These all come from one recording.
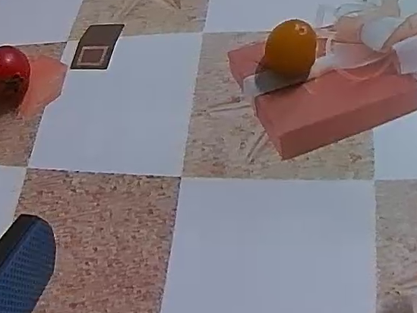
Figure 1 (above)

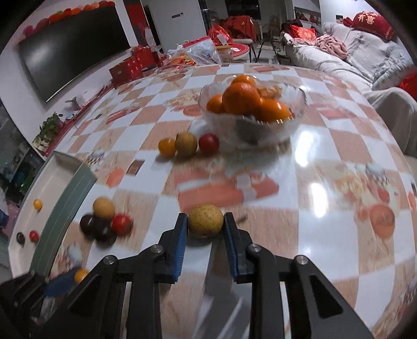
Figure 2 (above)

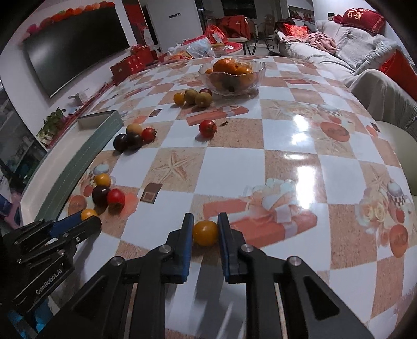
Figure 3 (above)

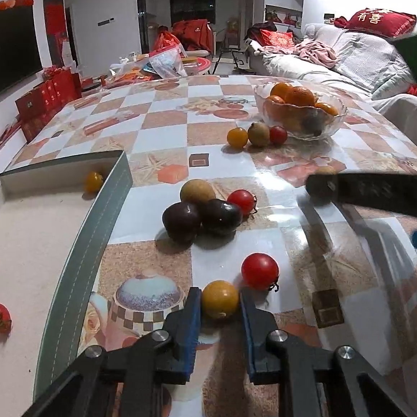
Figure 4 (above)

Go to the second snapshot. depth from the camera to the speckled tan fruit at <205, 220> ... 4.2 in
